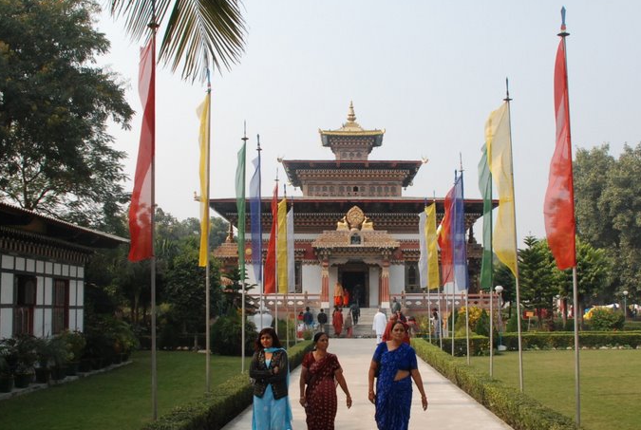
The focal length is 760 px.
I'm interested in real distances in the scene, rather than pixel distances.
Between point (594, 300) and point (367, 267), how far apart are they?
35411mm

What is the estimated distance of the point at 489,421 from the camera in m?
11.7

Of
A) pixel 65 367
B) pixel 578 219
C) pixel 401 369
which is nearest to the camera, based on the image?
pixel 401 369

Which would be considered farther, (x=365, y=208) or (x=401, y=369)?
(x=365, y=208)

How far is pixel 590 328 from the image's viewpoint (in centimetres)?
3578

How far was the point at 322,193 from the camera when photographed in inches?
1961

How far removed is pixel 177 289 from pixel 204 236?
15262mm

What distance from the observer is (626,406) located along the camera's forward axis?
13.4 m

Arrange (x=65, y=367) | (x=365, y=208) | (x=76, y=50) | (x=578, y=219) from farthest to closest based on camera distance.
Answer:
(x=578, y=219) > (x=365, y=208) > (x=76, y=50) > (x=65, y=367)

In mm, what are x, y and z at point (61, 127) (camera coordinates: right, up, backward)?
(-8471, 2846, -25444)

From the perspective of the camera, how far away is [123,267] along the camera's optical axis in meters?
30.3

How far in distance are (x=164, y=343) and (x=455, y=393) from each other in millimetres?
16803

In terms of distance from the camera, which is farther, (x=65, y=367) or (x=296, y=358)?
(x=296, y=358)

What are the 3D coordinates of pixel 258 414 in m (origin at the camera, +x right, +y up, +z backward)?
(-0.68, -2.21, -8.41)

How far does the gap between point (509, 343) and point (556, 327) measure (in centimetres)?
1011

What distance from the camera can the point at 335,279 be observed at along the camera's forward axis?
43.2m

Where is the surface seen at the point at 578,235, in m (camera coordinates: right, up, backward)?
(19.62, -1.59, -56.92)

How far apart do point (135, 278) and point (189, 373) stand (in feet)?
37.2

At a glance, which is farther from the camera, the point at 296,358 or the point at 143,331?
the point at 143,331

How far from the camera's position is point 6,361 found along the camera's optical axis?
16259 millimetres

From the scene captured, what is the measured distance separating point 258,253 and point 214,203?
27657mm

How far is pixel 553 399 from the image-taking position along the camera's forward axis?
47.7 feet

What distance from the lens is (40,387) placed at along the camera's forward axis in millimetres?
17124
